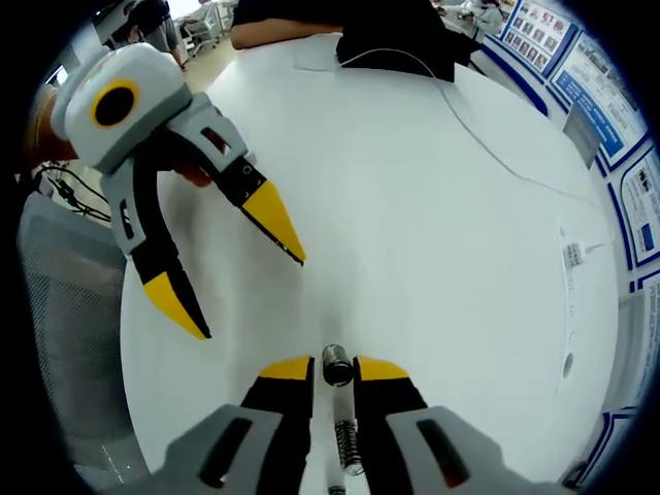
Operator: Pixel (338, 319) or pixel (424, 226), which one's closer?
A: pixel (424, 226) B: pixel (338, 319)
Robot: B
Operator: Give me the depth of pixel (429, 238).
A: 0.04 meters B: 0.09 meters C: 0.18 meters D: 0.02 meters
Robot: C
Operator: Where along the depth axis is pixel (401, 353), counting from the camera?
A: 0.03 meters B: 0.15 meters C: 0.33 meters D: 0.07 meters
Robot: B
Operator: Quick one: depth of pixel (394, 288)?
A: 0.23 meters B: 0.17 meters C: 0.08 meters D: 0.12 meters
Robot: B
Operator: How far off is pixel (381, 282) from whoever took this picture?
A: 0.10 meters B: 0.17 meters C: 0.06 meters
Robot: B
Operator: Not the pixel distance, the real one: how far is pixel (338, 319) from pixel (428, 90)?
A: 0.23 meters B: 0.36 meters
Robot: B
